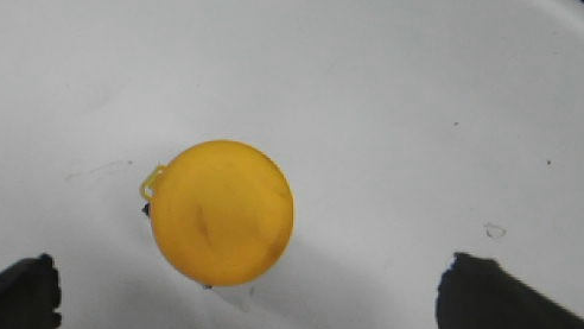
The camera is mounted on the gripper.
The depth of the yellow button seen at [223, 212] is 15cm.
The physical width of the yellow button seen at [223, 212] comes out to 4cm.
